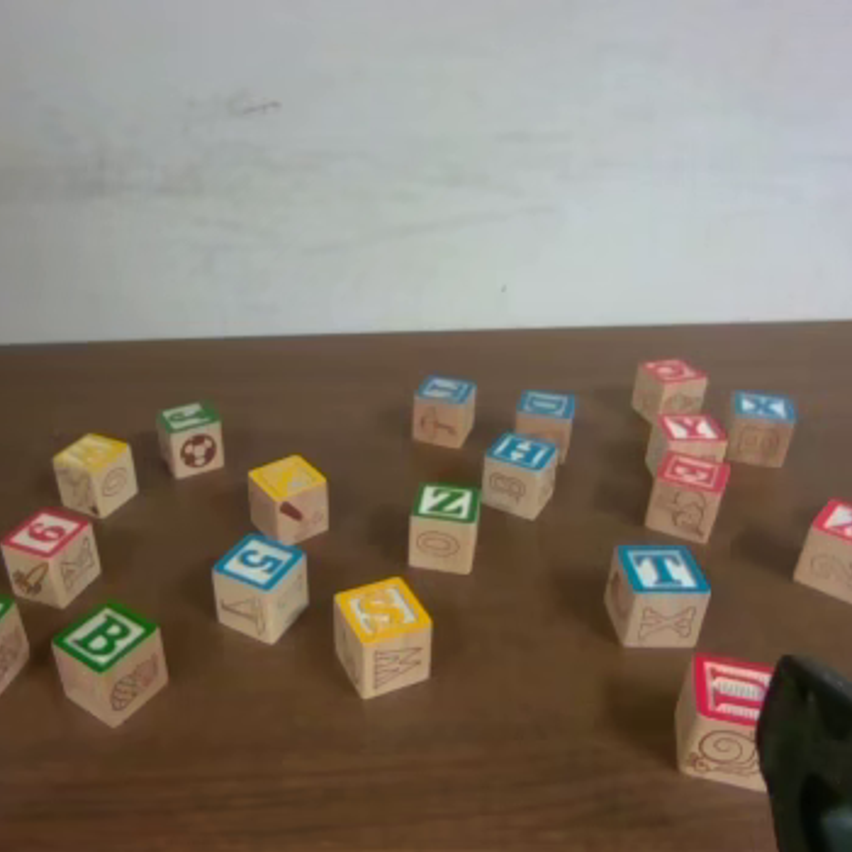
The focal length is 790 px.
To push the wooden cube at pixel <108, 648> toward the block at pixel <383, 629>, which side of the wooden cube at pixel <108, 648> does my hand go on, left or right, from the camera's view?
a. left
b. right
=> a
Swinging the camera left or right would put the wooden cube at pixel <108, 648> farther from the centre of view. Which is it?
a. right
b. left
=> a
